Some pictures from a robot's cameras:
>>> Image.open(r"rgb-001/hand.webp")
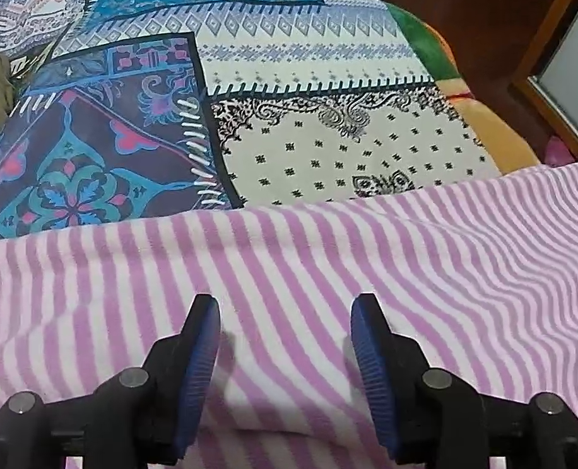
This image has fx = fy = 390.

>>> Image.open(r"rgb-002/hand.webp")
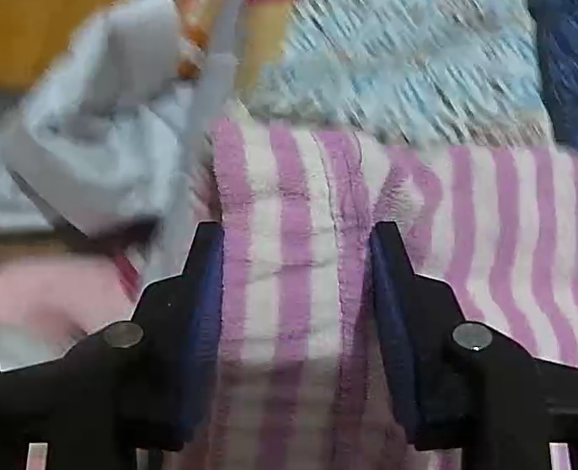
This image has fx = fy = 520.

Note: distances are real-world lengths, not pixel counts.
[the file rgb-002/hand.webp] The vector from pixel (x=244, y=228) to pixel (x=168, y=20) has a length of 0.18 m.
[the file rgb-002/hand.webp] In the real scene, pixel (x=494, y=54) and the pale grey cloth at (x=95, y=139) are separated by 0.20 m, point to point.
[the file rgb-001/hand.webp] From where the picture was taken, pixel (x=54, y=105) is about 0.24 m away.
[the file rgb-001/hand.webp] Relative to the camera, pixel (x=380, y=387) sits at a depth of 0.08 m.
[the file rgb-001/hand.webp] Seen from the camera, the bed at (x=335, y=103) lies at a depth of 0.31 m.
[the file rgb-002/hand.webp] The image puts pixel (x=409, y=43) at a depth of 0.22 m.
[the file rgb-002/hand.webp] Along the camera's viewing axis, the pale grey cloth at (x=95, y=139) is 0.25 m out.
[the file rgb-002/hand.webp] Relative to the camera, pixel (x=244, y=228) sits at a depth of 0.12 m.
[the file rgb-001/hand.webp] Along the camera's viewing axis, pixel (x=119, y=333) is 0.14 m out.
